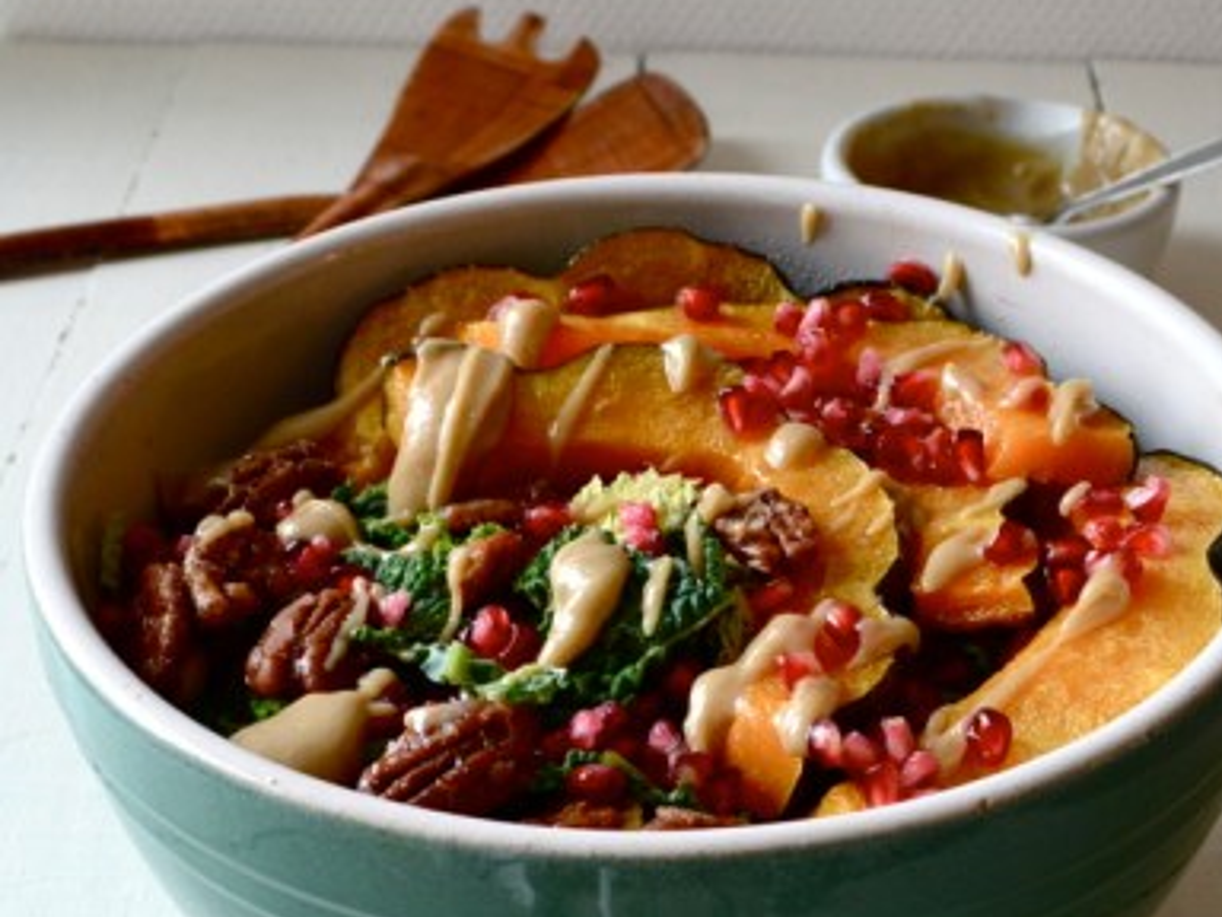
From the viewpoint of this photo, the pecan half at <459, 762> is 25 in away.
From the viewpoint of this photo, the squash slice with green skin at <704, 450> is 28 in away.
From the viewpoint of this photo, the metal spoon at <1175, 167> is 39 in away.
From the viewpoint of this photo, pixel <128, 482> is 28 in away.
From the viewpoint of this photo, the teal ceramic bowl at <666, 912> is 23 in away.
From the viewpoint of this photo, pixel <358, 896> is 24 in away.
